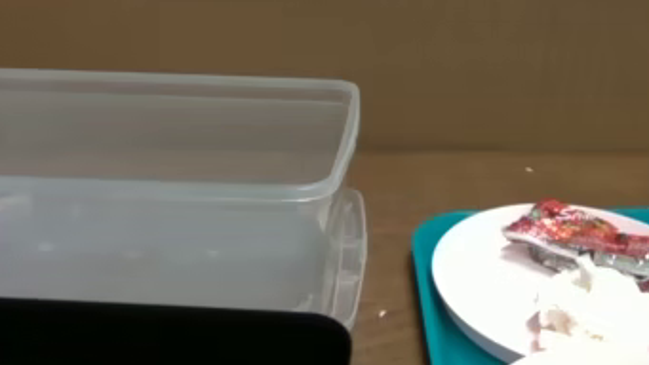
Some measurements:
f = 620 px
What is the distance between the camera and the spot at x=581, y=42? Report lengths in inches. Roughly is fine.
22
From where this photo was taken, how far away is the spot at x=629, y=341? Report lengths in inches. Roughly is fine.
13
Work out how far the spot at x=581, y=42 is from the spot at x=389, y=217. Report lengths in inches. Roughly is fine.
10
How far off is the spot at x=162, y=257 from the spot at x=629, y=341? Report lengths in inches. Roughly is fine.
10
